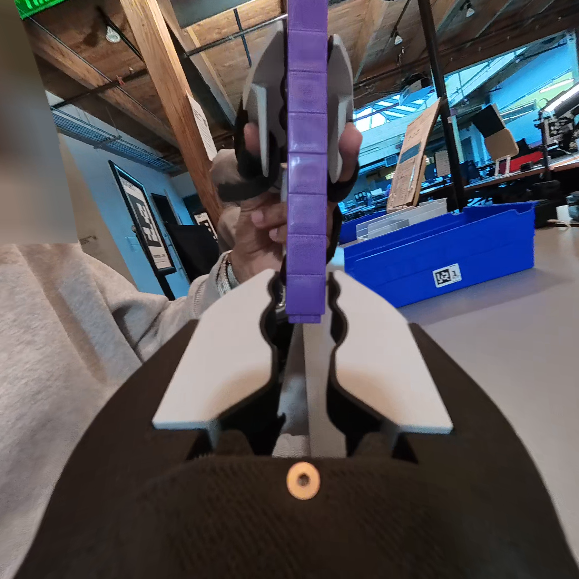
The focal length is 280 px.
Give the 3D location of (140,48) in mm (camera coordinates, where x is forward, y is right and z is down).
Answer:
(1738, -891, -1464)

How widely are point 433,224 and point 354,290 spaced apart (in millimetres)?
589

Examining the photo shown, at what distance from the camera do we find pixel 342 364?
0.258 feet

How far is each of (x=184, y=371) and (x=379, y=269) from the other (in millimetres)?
402

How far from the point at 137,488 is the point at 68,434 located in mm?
255

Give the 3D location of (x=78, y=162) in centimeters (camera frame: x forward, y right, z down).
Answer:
(368.0, -264.6, -161.7)

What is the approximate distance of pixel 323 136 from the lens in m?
0.130

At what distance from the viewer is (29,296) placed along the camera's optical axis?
0.892ft

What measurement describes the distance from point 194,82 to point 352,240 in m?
4.199

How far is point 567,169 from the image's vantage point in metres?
1.728

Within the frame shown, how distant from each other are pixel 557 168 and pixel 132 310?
2513mm

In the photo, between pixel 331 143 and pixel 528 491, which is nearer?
pixel 528 491

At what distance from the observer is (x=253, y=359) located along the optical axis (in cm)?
8.1

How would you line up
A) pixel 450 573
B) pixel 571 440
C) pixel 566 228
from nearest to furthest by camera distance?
pixel 450 573
pixel 571 440
pixel 566 228

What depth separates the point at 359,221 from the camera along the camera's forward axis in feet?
4.989

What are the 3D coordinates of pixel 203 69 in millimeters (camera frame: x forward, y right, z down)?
(3628, -1083, -2836)

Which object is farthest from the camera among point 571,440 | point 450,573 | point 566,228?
point 566,228

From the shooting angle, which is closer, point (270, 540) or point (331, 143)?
point (270, 540)

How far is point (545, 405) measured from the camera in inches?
7.73

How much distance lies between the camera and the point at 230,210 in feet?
3.762

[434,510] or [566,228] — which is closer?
[434,510]

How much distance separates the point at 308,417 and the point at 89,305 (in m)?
0.261

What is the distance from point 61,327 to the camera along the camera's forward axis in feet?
0.913
